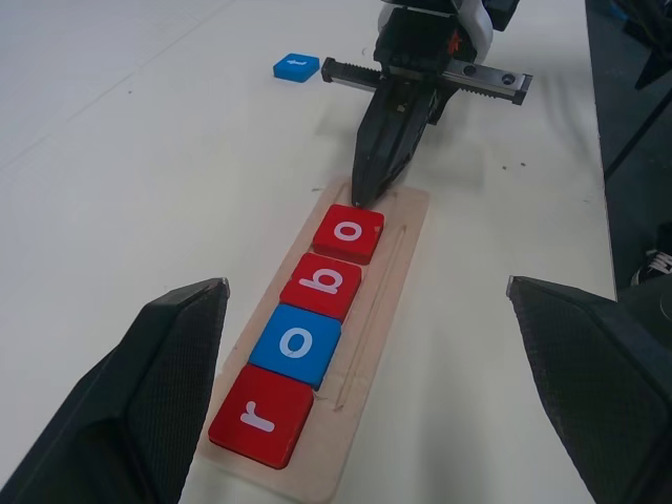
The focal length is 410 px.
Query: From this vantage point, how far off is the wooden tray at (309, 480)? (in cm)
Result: Around 14.3 centimetres.
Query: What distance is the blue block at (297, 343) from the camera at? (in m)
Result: 0.171 metres from the camera.
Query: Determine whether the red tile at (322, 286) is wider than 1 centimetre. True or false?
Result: true
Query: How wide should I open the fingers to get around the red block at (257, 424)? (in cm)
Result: 3.1 centimetres wide.
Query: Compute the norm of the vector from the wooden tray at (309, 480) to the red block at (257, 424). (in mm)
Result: Looks like 26 millimetres.
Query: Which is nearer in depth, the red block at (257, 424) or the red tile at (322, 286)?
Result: The red block is nearer the lens.
